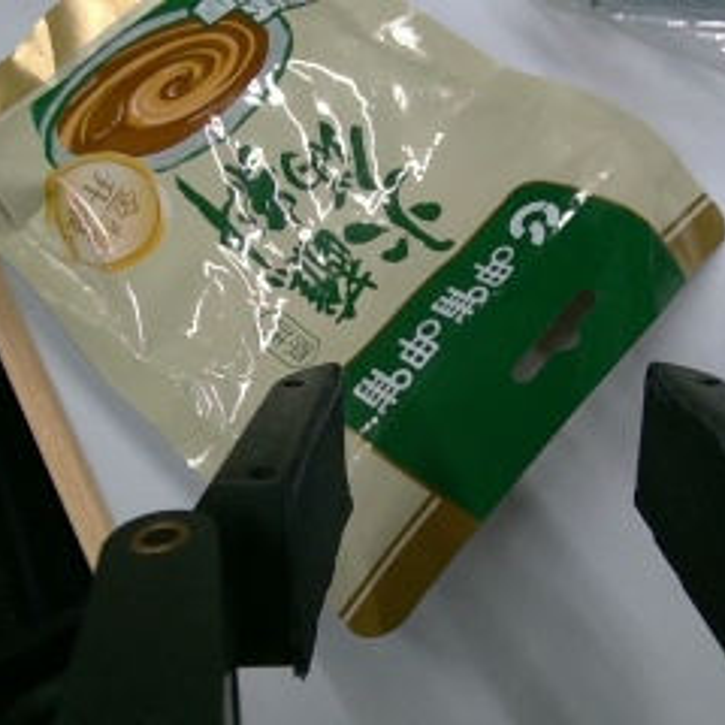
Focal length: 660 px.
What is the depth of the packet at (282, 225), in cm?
17.2
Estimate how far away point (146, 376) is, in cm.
15.0
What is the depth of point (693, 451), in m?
0.08
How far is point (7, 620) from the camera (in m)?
0.17
